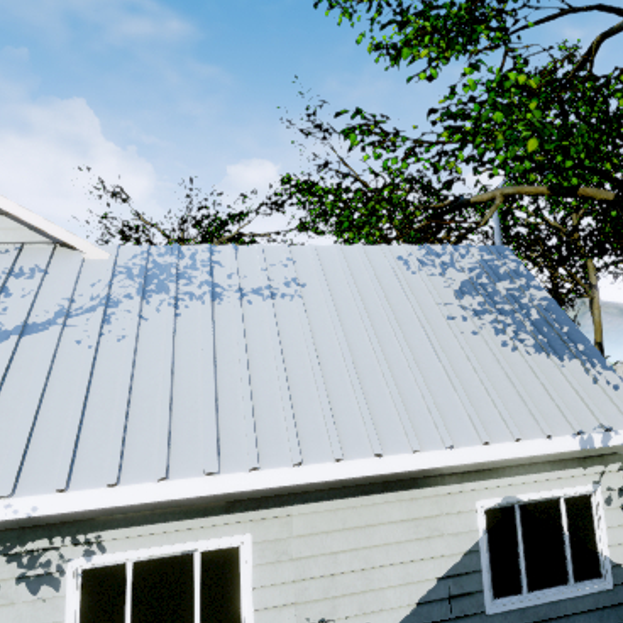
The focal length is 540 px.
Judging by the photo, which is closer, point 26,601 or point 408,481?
point 26,601

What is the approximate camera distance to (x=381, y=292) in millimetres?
9407

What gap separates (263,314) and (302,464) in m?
2.79

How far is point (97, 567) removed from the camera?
665 cm

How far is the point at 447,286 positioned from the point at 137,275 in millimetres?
5391

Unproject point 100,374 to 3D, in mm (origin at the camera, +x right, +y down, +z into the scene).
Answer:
(-2714, 784, 7420)

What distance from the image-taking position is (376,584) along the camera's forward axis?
7.18 meters

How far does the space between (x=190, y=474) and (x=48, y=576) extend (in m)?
1.84

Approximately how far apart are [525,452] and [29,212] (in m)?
8.53

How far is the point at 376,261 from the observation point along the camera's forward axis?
33.6ft

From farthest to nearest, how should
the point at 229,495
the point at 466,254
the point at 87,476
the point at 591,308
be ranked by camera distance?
the point at 591,308
the point at 466,254
the point at 229,495
the point at 87,476

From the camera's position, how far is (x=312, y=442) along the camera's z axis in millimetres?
6892

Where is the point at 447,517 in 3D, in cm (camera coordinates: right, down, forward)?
(184, 269, 744)

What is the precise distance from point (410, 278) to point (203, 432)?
485 cm

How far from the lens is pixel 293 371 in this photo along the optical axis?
7.79 meters

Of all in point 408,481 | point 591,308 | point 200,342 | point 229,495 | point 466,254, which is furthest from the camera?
point 591,308

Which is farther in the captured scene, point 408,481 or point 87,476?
point 408,481

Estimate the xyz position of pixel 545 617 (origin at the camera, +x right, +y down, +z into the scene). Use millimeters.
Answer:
(3187, 4073, 7597)

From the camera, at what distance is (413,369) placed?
26.2ft

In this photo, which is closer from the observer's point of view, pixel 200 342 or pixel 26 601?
pixel 26 601

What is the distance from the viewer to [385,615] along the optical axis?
7.19 meters

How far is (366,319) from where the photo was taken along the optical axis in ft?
28.8

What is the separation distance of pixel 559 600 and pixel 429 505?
2.31 meters
